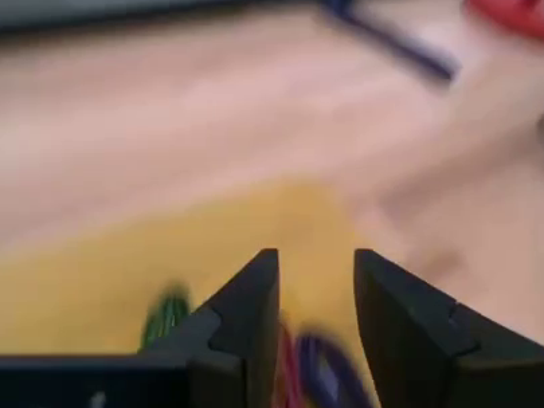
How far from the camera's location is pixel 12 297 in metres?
0.214

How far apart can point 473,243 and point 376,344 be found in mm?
234

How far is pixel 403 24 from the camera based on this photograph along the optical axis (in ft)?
1.604

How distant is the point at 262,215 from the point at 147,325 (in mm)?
99

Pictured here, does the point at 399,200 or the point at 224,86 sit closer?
the point at 399,200

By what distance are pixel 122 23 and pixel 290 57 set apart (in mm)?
151

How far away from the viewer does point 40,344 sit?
20.2 centimetres

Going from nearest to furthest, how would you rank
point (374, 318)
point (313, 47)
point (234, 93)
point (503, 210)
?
1. point (374, 318)
2. point (503, 210)
3. point (234, 93)
4. point (313, 47)

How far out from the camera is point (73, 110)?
0.999 ft

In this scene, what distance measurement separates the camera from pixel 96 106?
1.023ft

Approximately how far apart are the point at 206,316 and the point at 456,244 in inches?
9.98

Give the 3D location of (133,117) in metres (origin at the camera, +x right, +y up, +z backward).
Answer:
(-0.099, 0.062, -0.311)

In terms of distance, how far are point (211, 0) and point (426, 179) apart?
264 mm

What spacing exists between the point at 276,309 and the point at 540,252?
27.6 centimetres

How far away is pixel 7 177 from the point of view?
259 mm

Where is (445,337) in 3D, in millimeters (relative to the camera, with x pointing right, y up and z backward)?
(25, -19, -63)

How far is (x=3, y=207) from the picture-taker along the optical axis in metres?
0.246

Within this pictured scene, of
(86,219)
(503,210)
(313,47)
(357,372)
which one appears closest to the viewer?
(357,372)

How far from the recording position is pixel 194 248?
0.250 metres

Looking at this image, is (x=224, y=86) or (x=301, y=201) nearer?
(x=301, y=201)

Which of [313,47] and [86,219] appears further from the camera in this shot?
[313,47]

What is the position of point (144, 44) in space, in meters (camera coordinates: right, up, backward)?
(-0.109, 0.136, -0.371)

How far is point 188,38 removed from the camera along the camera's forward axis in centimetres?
39.1
